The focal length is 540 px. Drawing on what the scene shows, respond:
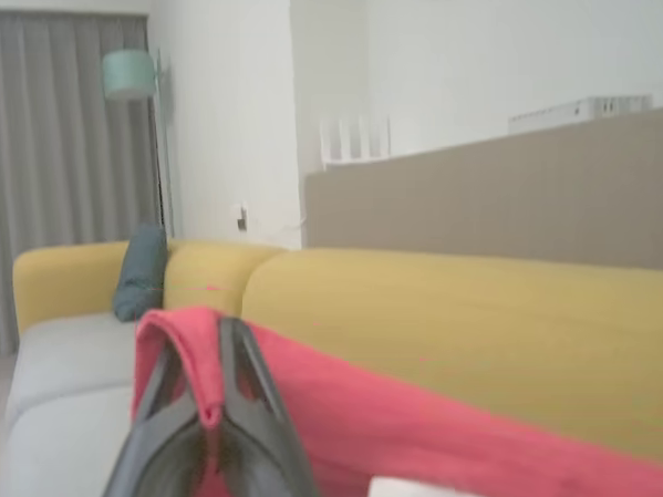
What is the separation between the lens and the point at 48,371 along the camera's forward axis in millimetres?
1425

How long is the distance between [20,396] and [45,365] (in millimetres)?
186

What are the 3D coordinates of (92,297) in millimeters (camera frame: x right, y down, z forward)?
(-1095, 220, 2337)

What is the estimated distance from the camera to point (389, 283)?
3.088 feet

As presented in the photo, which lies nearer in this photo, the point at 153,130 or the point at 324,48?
the point at 324,48

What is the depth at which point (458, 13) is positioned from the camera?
5.073ft

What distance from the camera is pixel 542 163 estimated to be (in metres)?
1.02

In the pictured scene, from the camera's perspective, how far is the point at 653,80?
1.15m

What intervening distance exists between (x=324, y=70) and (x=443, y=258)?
3.389 feet

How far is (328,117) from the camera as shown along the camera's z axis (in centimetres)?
174.1

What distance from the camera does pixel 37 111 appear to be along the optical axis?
3.10 metres

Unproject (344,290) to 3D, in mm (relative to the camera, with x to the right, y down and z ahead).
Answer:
(22, 79, 1031)

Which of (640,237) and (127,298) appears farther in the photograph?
(127,298)

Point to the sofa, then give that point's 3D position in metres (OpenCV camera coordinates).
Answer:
(562, 363), at (0.240, 0.124, 0.629)

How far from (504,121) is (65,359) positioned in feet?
4.53

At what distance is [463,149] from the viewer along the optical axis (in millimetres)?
1179

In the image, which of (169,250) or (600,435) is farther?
(169,250)

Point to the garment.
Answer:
(495, 490)

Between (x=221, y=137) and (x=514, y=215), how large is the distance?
5.160 ft
